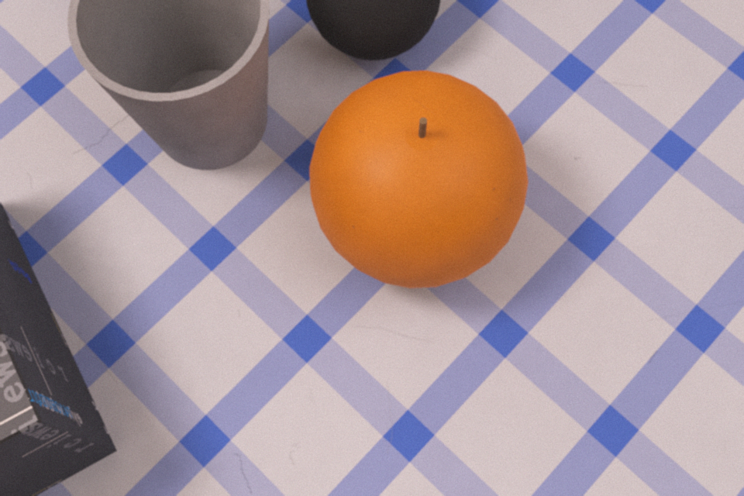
**Figure out the depth difference between the point at x=168, y=389 and the closer point at x=5, y=346
(Unit: mm) Reply in plain English.**
Roughly 74 mm farther from the camera.

**Does the cup at x=180, y=62 appear closer to the camera than the point at x=381, y=156 in this picture? Reply YES or NO.**
NO

**Quick one: depth of the point at x=469, y=75 (mm)? Reply in plain English.**
I'd say 383 mm.

